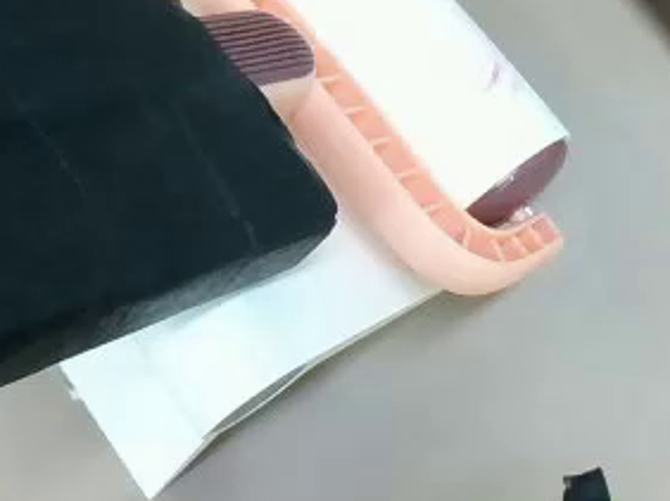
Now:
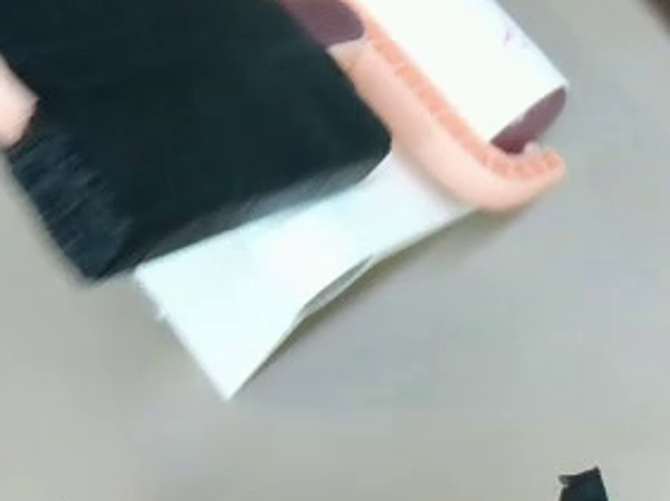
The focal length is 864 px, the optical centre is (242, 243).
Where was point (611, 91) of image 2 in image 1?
[620, 141]
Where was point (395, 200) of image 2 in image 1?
[345, 281]
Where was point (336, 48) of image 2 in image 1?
[274, 88]
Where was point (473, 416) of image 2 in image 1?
out of view
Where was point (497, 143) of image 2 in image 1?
[477, 213]
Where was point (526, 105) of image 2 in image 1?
[515, 164]
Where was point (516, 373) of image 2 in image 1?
[493, 480]
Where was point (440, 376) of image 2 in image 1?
[402, 480]
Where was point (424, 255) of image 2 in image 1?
[387, 335]
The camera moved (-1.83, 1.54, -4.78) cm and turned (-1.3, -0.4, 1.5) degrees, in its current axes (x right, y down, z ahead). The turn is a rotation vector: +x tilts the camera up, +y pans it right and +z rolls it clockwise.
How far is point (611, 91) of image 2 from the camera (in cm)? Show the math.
Same point in image 1: (620, 141)
Lens distortion: too large to triangulate
Depth by eye ≈ 28.1 cm
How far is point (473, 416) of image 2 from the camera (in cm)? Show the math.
Same point in image 1: out of view, so can't triangulate
Depth by eye ≈ 27.7 cm
